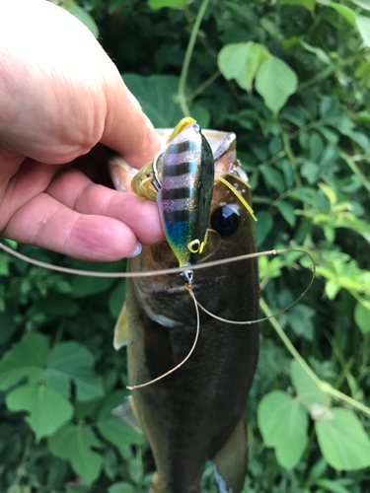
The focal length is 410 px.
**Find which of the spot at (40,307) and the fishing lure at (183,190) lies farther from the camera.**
The spot at (40,307)

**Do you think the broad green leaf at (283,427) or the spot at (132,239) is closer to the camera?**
The spot at (132,239)

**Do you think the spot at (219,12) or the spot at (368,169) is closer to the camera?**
The spot at (219,12)

